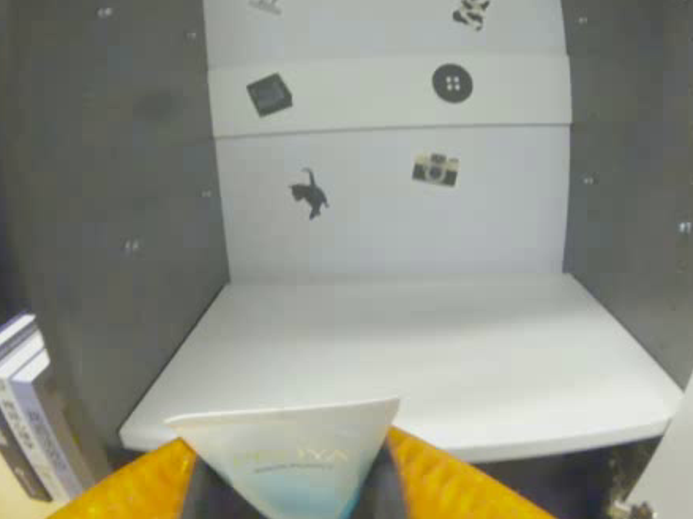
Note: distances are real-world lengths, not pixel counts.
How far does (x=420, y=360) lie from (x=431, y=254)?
18.2 centimetres

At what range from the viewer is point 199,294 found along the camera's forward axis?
412 millimetres

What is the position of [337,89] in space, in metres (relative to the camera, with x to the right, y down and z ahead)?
(-0.006, -0.175, 0.442)

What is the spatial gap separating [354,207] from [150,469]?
0.385 meters

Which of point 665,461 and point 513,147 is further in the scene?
point 513,147

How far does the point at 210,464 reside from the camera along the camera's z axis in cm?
12.5

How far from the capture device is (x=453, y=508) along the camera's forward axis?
0.103 metres

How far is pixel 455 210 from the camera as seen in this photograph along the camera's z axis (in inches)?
18.86

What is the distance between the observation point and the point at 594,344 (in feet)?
1.099

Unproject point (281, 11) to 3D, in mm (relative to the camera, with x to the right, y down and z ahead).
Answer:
(-55, -258, 417)

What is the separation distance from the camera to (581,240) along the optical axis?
1.451ft

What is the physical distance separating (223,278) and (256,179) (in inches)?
4.42

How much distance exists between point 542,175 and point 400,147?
5.54 inches

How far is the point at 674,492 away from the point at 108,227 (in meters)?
0.365

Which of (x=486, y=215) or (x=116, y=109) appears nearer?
(x=116, y=109)

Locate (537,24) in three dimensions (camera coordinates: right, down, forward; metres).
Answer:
(0.185, -0.247, 0.415)

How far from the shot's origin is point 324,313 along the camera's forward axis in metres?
0.416

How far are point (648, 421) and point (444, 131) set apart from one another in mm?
329

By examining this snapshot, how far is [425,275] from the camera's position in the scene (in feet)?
1.626

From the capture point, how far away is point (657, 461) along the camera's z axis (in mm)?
249

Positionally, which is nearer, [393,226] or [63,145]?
[63,145]
